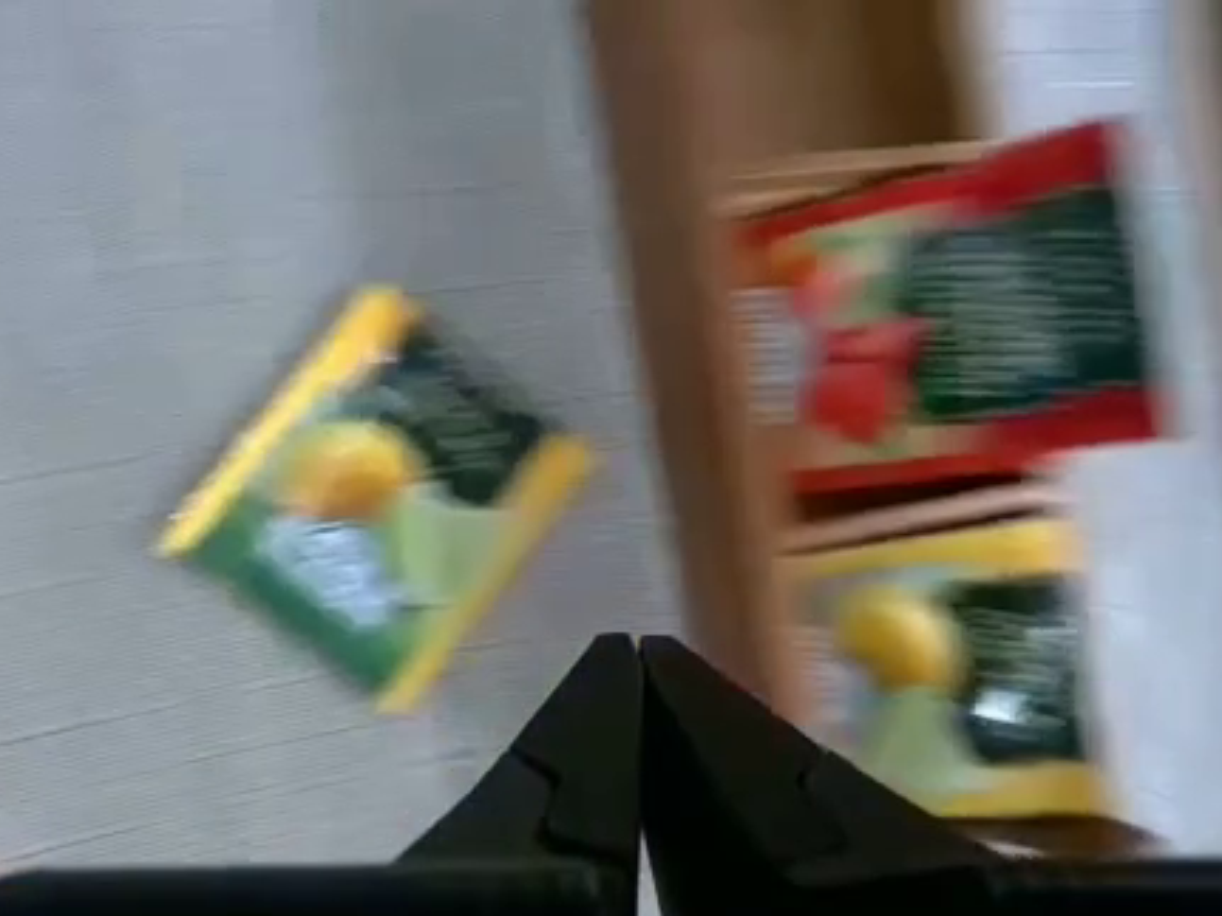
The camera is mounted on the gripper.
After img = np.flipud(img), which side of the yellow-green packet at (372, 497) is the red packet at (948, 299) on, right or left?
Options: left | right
right
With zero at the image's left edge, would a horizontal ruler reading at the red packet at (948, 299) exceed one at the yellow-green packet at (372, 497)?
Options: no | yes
yes
